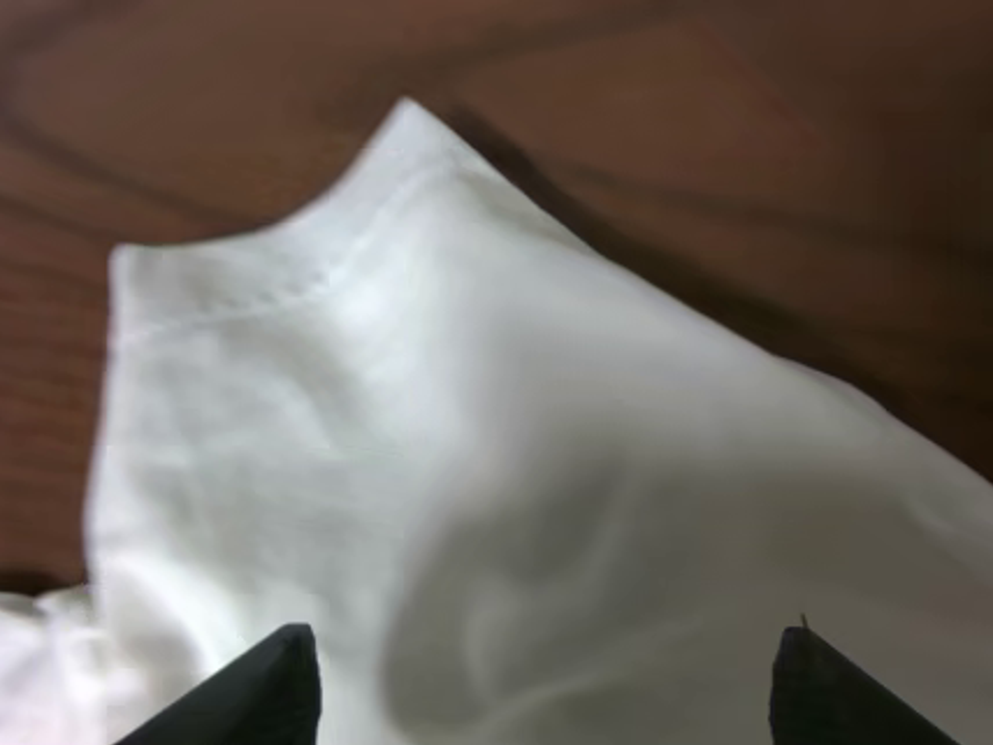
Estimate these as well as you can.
**Question:** How would you describe where the white garment seen at (455, 460) is, relative to the fingers, on all three gripper axes?
**Answer:** 1.6 cm to the left / 0.6 cm up / 5.0 cm forward

